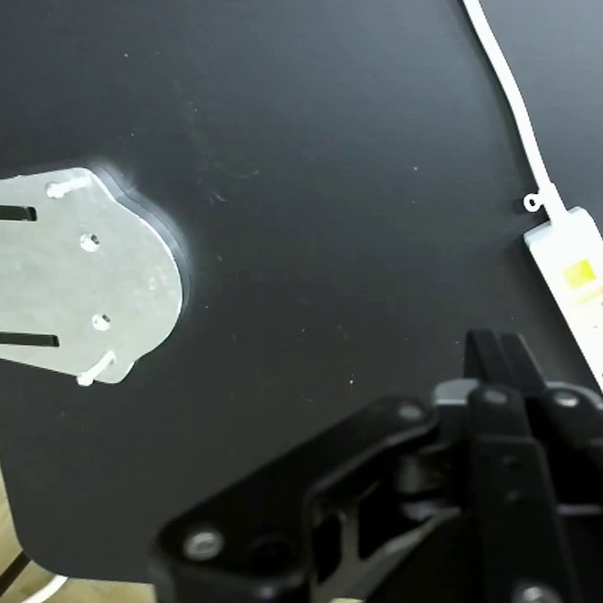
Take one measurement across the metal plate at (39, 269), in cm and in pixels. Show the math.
True size ≈ 16.8 cm
Opposite edges: (4, 179), (29, 365)
Size in the image = √((29 − 4)² + (365 − 179)²) = 188 px
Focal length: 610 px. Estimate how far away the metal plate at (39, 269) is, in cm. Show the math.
Distance from the camera = focal length × true size / size in the image = 610 × 16.8 / 188 = 54.5 cm
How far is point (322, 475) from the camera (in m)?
0.101
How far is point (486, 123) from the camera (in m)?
0.465
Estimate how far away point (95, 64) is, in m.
0.469
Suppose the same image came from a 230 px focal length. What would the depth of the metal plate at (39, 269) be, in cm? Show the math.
Distance from the camera = focal length × true size / size in the image = 230 × 16.8 / 188 = 20.6 cm
